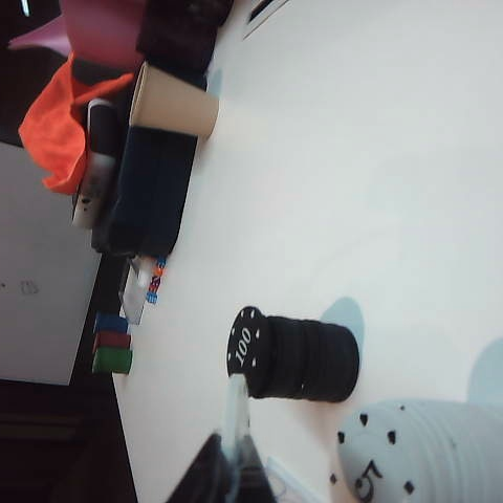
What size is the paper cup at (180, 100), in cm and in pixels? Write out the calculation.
Physical span: about 9.7 cm
Edge pixels: (134, 93), (218, 107)
Span in pixels = sqrt((218 - 134)^2 + (107 - 93)^2) = 85 px
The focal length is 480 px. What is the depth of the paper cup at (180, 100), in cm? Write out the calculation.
Depth = focal length * physical span / span in pixels = 480 * 9.7 / 85 = 54.8 cm
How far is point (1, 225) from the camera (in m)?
1.846
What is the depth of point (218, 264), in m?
0.453
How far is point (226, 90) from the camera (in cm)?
55.4
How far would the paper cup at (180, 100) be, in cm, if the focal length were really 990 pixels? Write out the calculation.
Depth = focal length * physical span / span in pixels = 990 * 9.7 / 85 = 113.0 cm
